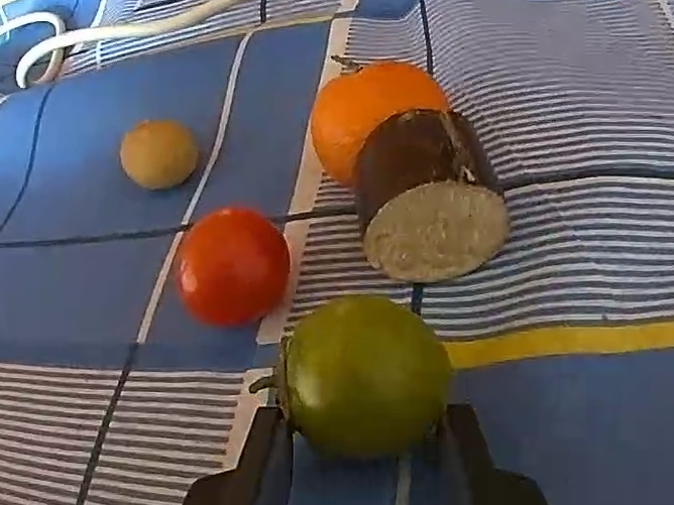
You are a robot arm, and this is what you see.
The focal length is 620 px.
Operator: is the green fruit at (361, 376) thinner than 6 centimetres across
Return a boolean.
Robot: true
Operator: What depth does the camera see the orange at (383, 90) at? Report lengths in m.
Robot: I'd estimate 0.158 metres.
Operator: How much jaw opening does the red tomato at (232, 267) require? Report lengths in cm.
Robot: It's about 2.9 centimetres across.
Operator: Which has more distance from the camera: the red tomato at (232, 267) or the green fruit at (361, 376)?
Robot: The red tomato is deeper.
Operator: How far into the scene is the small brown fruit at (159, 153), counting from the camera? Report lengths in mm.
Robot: Roughly 200 millimetres from the viewpoint.
